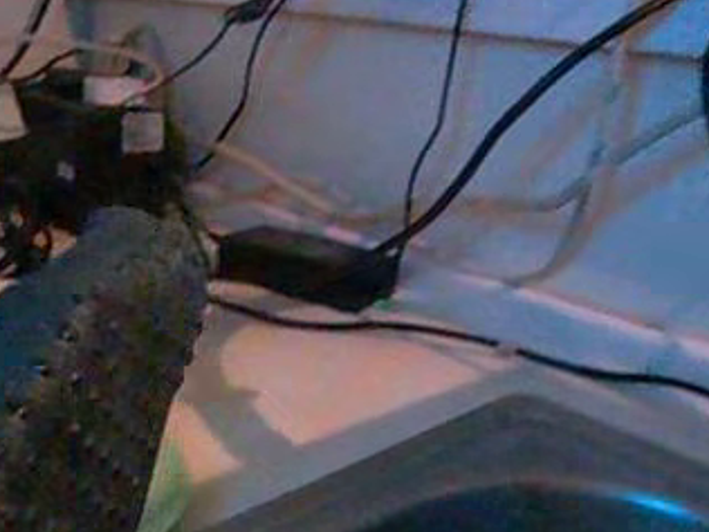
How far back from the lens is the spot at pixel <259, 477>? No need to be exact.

0.43 metres

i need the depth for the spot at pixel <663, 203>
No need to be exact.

0.50 metres

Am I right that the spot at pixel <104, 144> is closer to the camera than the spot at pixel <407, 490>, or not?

no

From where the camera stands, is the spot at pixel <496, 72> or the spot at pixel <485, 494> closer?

the spot at pixel <485, 494>

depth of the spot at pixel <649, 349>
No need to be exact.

0.53 metres

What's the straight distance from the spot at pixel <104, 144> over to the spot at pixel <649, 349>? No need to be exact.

0.47 metres

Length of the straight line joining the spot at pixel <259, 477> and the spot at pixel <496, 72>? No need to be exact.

0.29 metres

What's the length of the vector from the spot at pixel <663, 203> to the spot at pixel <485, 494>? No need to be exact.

0.19 metres

